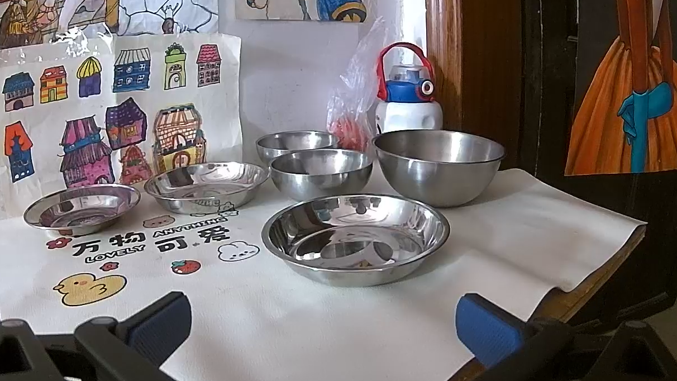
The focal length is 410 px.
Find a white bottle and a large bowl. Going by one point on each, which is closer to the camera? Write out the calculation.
White bottle: at (407, 101), depth: about 64.3 cm
Large bowl: at (439, 167), depth: about 43.2 cm
Comparison: 43.2 < 64.3
Closer: large bowl
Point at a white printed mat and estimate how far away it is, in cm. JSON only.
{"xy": [318, 333], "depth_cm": 27.6}
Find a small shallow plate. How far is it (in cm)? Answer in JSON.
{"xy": [82, 206], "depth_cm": 49.9}
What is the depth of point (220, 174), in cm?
57.5
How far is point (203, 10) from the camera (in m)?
0.56
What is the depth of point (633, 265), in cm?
100.5
